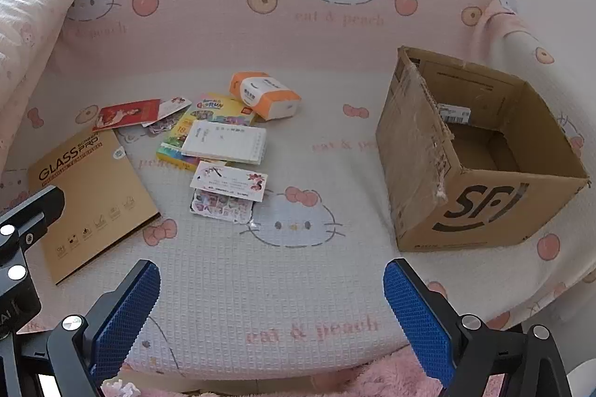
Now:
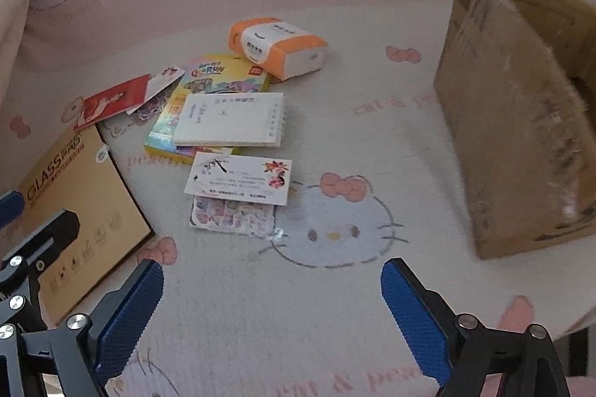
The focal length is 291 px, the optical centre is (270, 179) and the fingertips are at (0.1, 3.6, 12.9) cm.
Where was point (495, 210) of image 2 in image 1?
[405, 213]
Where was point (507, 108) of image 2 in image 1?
[414, 145]
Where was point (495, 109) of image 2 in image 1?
[408, 147]
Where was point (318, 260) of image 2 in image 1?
[281, 241]
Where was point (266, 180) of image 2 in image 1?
[249, 185]
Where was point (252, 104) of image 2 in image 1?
[242, 134]
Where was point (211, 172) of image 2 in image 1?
[210, 175]
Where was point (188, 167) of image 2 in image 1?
[191, 171]
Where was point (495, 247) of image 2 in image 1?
[408, 241]
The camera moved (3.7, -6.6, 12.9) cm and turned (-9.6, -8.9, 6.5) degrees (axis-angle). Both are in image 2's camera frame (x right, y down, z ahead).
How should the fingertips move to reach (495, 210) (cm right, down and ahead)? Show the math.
Match in image 1: (405, 213)
Lens distortion: too large to triangulate
Estimated depth ≈ 20.8 cm
Right of the camera ≈ 20.9 cm
Down from the camera ≈ 2.9 cm
Offset = (right, down, depth) − fingertips = (20.9, 2.9, 20.8) − (0.1, 3.6, 12.9) = (20.8, -0.7, 7.9) cm
Would closing now pinch that exact spot? no
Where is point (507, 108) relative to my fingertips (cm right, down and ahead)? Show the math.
Match in image 1: (414, 145)
Lens distortion: too large to triangulate
Estimated depth ≈ 17.3 cm
Right of the camera ≈ 19.5 cm
Down from the camera ≈ -5.8 cm
Offset = (right, down, depth) − fingertips = (19.5, -5.8, 17.3) − (0.1, 3.6, 12.9) = (19.4, -9.4, 4.4) cm
Would closing now pinch that exact spot? no
